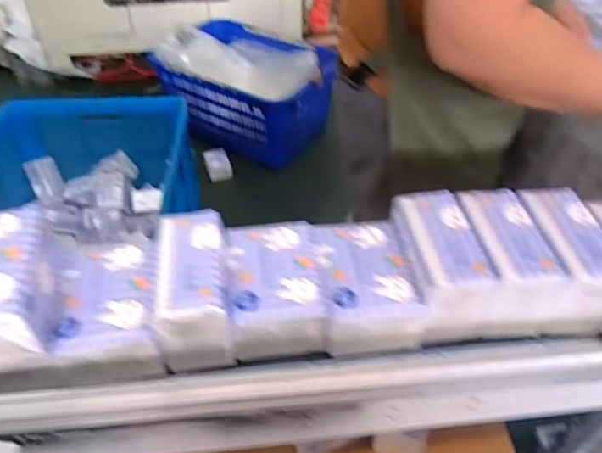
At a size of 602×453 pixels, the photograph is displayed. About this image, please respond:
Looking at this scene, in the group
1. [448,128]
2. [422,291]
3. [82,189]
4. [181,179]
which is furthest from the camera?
[82,189]

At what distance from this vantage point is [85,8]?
2116 mm

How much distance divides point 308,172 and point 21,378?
1.835 meters

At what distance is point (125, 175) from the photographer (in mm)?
1512

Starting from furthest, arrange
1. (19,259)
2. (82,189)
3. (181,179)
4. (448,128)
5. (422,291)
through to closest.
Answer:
(82,189)
(181,179)
(448,128)
(422,291)
(19,259)

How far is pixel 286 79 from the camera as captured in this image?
214.8cm

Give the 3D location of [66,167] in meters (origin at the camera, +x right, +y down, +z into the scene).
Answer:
(-0.794, -0.200, 1.626)

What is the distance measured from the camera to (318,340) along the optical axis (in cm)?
44.9

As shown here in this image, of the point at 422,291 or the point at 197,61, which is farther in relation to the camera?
the point at 197,61

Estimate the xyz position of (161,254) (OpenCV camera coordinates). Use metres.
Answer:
(-0.127, 0.025, 0.440)

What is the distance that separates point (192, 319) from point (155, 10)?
2.133 metres

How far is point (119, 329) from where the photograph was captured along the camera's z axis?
15.88 inches

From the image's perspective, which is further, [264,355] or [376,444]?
[376,444]

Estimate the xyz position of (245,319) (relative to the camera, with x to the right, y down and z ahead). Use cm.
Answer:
(-4.8, 8.1, 42.1)

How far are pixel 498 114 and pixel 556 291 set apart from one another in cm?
38.1

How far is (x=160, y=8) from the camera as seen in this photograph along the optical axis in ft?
7.154

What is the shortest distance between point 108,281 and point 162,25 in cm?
204.6

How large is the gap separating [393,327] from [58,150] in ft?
4.918

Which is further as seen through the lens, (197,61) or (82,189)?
(197,61)

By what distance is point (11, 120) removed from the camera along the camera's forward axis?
146.0cm

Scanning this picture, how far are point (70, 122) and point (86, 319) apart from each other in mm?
1385

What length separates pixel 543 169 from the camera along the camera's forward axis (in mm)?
841

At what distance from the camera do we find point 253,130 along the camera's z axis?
1.922 metres
